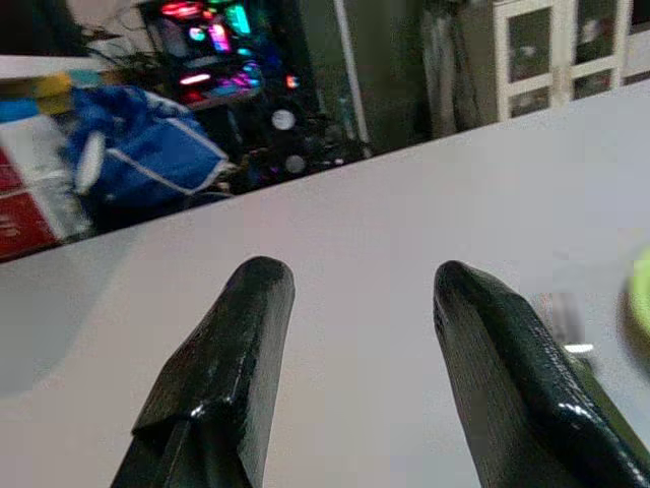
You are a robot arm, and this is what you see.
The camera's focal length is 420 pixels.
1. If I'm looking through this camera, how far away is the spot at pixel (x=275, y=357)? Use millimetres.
87 millimetres.
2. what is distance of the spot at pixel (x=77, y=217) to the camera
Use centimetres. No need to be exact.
77 centimetres.
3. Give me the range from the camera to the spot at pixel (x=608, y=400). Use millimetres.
59 millimetres.
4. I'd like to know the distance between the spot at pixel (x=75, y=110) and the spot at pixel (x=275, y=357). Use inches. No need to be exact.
34 inches.
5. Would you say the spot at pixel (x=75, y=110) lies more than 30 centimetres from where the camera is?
Yes.
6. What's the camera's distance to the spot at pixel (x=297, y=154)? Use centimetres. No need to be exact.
105 centimetres.
